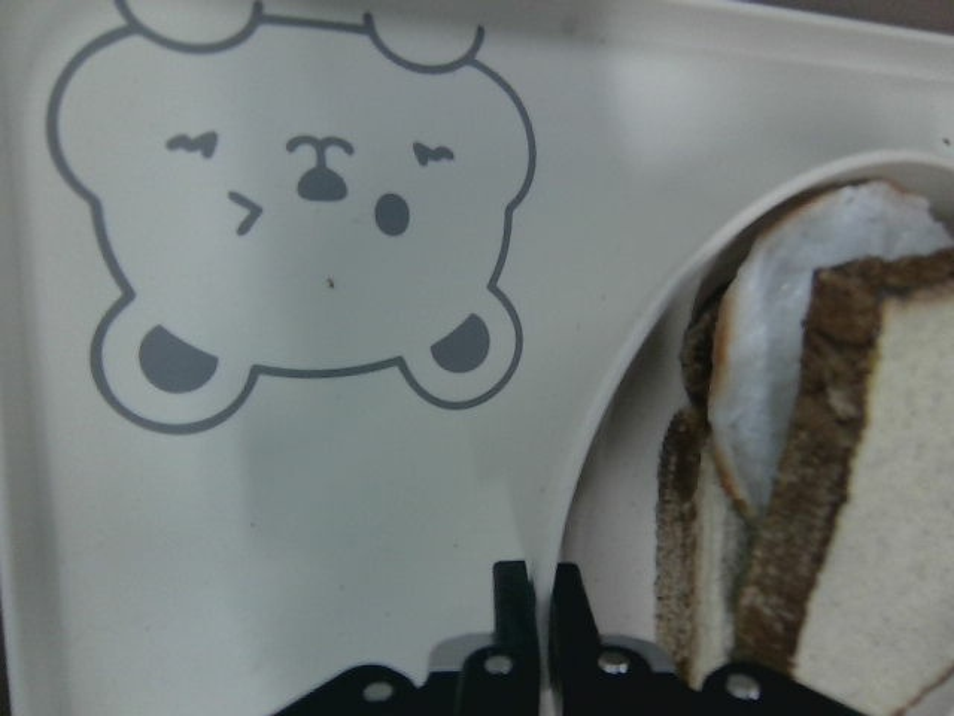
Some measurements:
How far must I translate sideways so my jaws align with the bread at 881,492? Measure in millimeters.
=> 77 to the right
